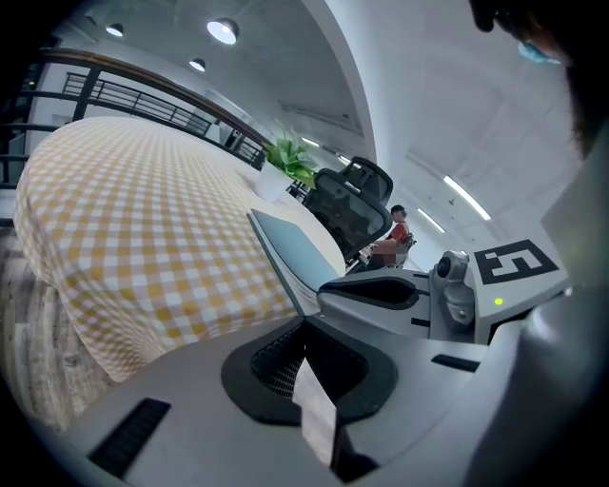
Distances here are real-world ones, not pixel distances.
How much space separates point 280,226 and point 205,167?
0.864 feet

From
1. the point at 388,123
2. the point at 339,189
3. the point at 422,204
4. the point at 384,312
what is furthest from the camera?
the point at 422,204

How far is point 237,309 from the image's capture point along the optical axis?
0.11 m

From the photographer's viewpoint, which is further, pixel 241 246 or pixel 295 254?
pixel 295 254

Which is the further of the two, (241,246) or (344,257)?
(344,257)

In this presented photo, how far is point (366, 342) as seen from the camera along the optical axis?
61 millimetres

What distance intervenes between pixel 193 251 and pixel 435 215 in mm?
6230

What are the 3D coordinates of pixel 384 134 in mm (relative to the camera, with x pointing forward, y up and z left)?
(1883, 1864, -1379)

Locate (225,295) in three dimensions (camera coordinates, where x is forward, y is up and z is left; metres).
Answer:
(0.110, -0.043, 0.066)

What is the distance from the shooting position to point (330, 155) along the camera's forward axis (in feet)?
15.33

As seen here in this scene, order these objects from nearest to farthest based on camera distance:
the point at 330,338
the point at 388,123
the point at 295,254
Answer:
the point at 330,338 → the point at 295,254 → the point at 388,123

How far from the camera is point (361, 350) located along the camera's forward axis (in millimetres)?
57

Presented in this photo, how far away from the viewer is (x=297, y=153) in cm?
38.0

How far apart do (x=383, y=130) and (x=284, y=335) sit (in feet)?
9.46

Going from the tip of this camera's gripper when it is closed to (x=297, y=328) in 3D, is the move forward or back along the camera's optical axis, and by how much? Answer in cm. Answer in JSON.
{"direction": "back", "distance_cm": 2.1}

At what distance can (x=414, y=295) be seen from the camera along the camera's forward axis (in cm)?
10.1

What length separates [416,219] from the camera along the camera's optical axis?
14.565ft

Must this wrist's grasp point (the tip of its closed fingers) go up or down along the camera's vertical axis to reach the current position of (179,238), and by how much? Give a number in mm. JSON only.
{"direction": "up", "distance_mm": 60}

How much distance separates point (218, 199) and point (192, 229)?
0.12 meters

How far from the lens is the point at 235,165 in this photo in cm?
54.8

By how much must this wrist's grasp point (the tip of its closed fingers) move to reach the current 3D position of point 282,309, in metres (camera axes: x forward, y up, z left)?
(0.031, -0.014, 0.030)

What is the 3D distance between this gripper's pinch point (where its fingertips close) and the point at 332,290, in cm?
3.3

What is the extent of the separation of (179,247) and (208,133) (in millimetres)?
6198

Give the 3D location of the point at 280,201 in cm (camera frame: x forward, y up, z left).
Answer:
(53.8, 16.8, 8.9)

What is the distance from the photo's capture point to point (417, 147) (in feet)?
8.49

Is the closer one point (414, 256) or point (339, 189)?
point (339, 189)

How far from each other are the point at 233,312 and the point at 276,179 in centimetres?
36.4
